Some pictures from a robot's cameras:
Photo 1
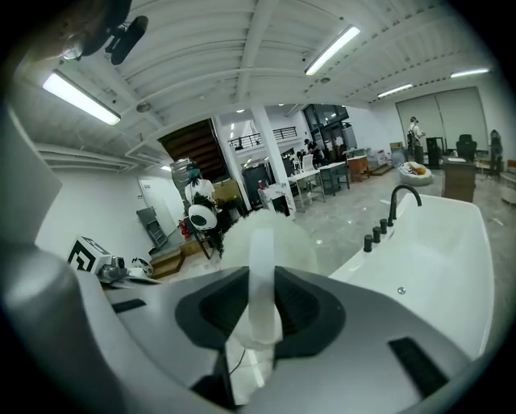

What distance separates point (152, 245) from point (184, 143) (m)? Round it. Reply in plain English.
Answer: That's roughly 2.7 meters.
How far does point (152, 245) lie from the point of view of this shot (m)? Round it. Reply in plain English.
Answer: I'd estimate 2.4 meters.
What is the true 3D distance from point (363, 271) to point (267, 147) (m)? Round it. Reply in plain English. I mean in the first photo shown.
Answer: I'd say 2.7 meters.
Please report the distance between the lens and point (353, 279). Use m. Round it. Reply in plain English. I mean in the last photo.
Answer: It's about 0.4 meters away.
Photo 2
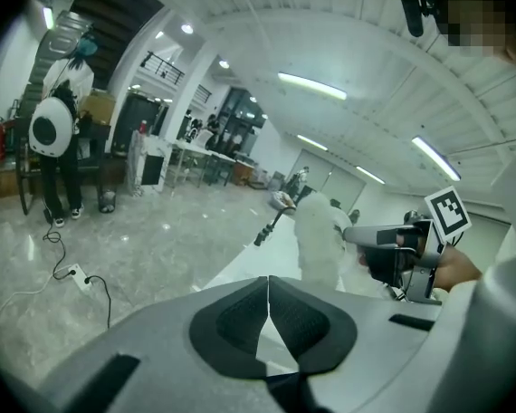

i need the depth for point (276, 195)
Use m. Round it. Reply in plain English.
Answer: About 4.2 meters from the camera.
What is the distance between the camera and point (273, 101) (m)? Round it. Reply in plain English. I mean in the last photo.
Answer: 3.5 meters from the camera.
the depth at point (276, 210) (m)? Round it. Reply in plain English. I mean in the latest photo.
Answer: That's 3.9 meters.
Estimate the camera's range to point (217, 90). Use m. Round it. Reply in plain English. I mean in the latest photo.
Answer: Approximately 6.1 meters.
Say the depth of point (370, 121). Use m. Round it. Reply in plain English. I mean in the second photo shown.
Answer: Depth: 2.1 meters.
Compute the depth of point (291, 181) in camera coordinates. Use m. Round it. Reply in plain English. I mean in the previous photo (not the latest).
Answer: 2.7 meters, roughly.
